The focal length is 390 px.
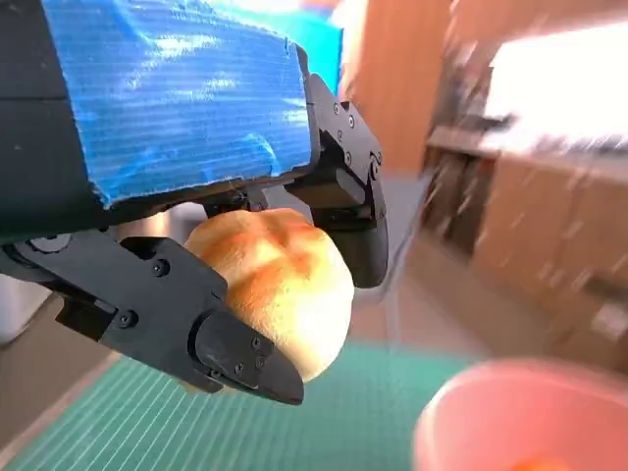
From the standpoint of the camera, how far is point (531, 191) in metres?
1.778

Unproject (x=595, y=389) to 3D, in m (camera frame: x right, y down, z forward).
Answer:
(0.164, 0.088, 0.221)

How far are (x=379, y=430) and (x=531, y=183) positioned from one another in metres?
1.810

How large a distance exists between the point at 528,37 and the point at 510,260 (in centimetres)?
128.4

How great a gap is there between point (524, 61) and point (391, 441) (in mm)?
2463

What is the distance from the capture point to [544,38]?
2.055 metres

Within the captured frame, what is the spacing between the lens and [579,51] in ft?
6.278

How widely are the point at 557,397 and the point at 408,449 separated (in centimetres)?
11.7

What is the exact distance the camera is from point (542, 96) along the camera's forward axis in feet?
6.828

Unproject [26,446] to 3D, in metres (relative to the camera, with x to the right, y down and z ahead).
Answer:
(-0.188, 0.137, 0.250)

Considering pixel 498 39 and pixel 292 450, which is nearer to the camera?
pixel 292 450

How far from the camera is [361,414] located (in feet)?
1.039

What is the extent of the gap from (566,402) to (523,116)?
231.9cm

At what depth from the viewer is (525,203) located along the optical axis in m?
1.801

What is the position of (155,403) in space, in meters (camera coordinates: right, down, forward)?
(-0.123, 0.130, 0.299)

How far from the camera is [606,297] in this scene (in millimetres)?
1430

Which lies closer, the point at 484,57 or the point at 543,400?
the point at 543,400

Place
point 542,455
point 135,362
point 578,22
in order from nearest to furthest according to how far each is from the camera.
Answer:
1. point 542,455
2. point 135,362
3. point 578,22

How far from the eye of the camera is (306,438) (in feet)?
0.940

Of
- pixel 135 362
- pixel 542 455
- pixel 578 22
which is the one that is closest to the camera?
pixel 542 455

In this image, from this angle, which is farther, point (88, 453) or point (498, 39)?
point (498, 39)

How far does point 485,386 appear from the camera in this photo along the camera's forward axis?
0.218m

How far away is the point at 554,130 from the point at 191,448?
7.587ft
